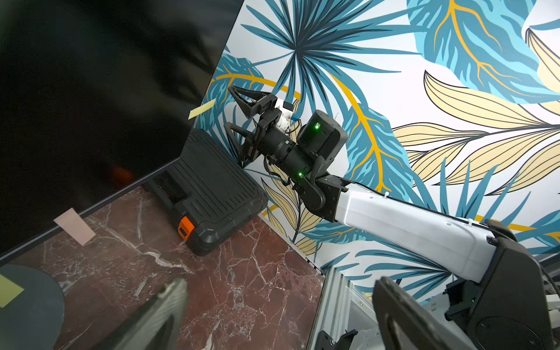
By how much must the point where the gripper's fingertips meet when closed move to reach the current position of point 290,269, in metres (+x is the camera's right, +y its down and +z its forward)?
(0.034, 0.224, 0.505)

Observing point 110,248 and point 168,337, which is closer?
point 168,337

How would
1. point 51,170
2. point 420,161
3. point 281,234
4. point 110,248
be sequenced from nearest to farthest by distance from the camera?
point 51,170
point 110,248
point 420,161
point 281,234

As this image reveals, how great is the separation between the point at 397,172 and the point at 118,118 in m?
0.577

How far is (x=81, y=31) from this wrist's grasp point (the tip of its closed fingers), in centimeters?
20.6

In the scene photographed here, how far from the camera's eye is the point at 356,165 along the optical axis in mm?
555

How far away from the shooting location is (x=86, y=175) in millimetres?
226

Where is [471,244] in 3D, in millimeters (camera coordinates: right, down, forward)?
(220, 76, 225)

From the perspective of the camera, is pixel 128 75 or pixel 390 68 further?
pixel 390 68

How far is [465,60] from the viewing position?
0.398 m

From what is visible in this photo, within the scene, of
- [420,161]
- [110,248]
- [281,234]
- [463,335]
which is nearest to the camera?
[463,335]

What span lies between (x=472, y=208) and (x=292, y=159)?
18.53 inches

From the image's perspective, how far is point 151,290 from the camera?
1.281 feet

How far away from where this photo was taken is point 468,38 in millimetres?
386

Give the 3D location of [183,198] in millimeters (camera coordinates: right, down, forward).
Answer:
(-242, 56, 496)

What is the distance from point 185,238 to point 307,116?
0.444 metres

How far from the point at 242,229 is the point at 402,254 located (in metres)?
0.487

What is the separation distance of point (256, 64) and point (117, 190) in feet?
1.567

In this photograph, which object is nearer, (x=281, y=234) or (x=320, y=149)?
(x=320, y=149)

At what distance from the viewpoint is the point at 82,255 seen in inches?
14.70

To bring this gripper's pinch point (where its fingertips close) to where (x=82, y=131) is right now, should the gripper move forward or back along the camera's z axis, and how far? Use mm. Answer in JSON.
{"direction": "forward", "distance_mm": 92}

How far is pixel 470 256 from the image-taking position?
226 millimetres

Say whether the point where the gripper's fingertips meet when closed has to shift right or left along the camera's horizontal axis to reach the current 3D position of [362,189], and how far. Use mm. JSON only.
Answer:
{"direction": "right", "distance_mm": 134}

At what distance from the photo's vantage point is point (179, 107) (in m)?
0.299

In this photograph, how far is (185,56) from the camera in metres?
0.242

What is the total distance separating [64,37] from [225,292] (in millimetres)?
478

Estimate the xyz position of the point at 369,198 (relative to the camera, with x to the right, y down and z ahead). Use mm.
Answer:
(135, 33, 292)
